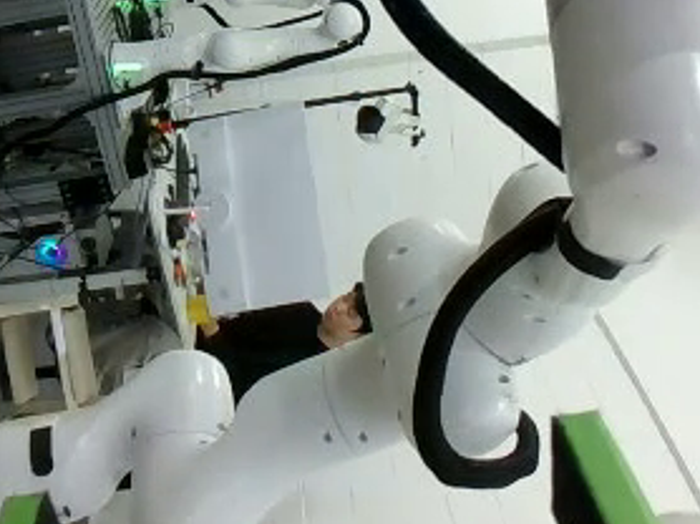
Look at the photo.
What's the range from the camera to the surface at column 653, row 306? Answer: about 429.9 centimeters
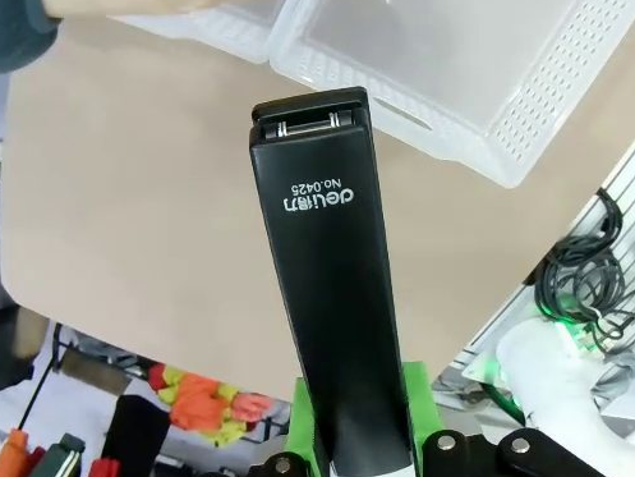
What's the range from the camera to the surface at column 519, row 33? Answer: about 34.4 centimeters
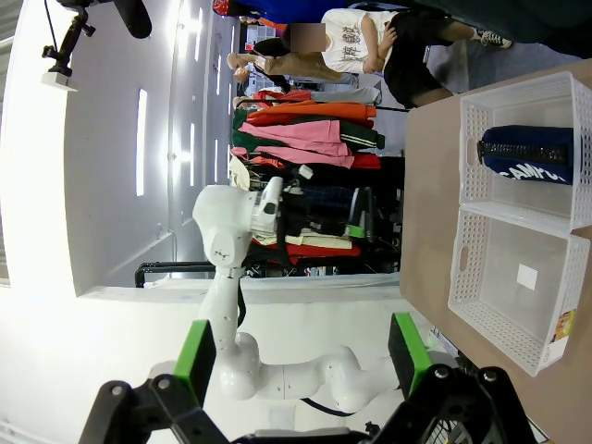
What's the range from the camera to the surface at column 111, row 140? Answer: about 240.0 centimeters
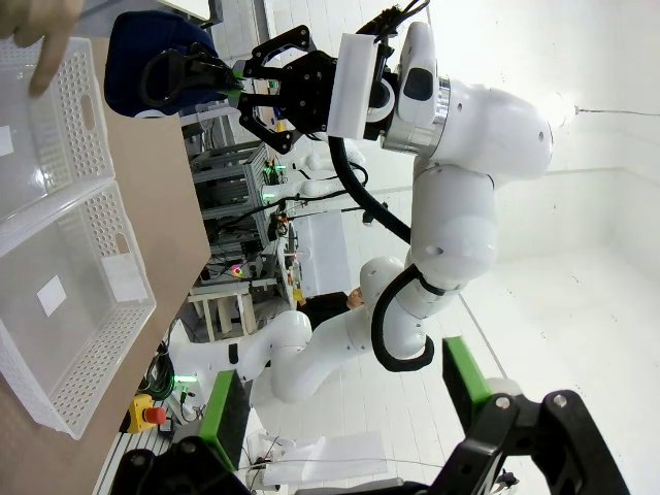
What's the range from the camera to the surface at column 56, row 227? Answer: about 41.2 centimeters
